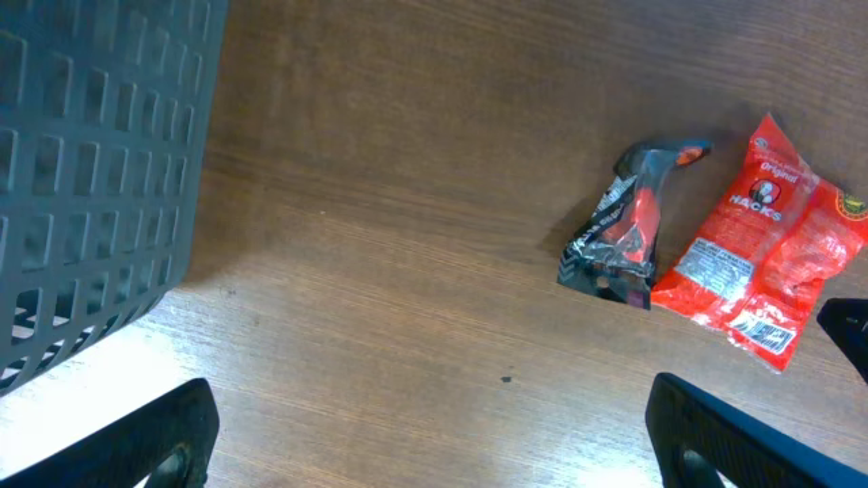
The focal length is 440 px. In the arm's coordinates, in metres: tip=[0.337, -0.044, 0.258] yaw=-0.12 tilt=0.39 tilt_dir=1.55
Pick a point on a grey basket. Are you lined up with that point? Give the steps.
Grey basket: pixel (110, 60)
Where the gripper would land: (448, 265)
Error right in the image ≈ -0.174 m
Error up in the image ≈ 0.118 m
Image right, in the arm's axes = (cos(yaw), sin(yaw)) = (cos(-0.12), sin(-0.12)) = (0.993, -0.120)
Image up, in the arm's axes = (-sin(yaw), cos(yaw)) = (0.120, 0.993)
Move = error right × image right + error up × image up = -0.174 × (0.993, -0.120) + 0.118 × (0.120, 0.993) = (-0.159, 0.138) m
Target = tip + move = (0.337, -0.044) + (-0.159, 0.138) = (0.178, 0.094) m
Distance to move = √((-0.159)² + 0.138²) = 0.211 m
Lined up (within 0.02 m)? 0.211 ≥ 0.02, so no
